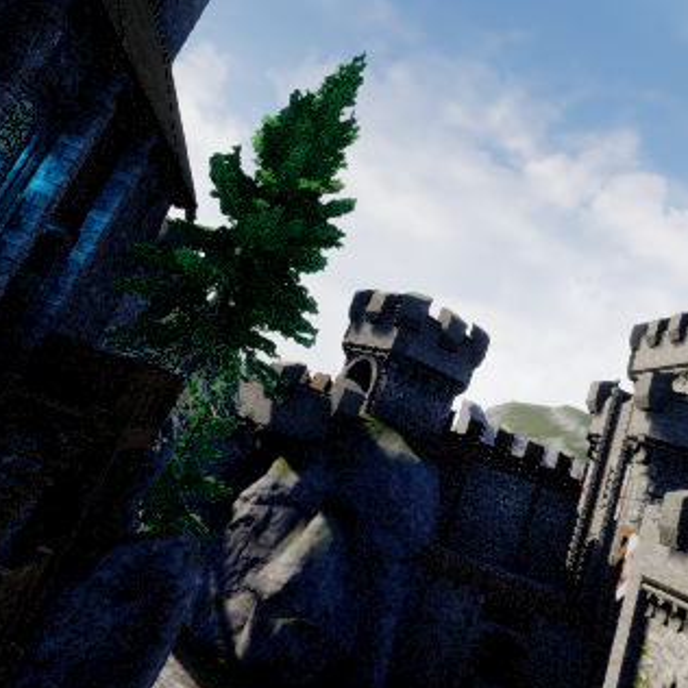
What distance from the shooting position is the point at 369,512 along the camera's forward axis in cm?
3497

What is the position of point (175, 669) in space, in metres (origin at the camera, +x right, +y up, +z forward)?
(-5.00, -10.04, 26.30)

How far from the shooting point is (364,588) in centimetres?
3334

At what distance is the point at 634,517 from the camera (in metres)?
34.8

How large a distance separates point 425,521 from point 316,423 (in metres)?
7.19

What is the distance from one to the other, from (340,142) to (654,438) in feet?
79.4

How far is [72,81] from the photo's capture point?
1243 cm

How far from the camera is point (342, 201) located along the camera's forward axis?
19467 mm

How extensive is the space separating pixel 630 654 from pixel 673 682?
2895mm

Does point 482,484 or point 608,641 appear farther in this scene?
point 482,484

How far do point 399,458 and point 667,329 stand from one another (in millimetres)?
21766

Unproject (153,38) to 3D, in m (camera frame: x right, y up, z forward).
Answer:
(-4.57, 7.55, 16.91)

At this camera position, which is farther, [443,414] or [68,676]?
[443,414]

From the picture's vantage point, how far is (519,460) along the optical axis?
43.7 m

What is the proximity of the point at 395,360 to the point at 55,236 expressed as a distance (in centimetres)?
2579

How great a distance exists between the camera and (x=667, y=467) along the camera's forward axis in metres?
34.3

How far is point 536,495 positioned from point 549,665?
980 centimetres

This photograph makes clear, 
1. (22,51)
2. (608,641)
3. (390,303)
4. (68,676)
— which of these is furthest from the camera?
(390,303)

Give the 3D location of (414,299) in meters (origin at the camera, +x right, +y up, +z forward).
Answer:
(4.14, 2.66, 38.61)

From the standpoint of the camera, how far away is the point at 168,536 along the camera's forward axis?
54.1ft

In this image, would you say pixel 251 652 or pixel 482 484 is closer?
pixel 251 652

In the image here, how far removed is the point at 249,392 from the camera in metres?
40.7

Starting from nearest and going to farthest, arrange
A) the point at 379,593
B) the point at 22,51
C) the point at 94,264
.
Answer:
the point at 22,51
the point at 94,264
the point at 379,593
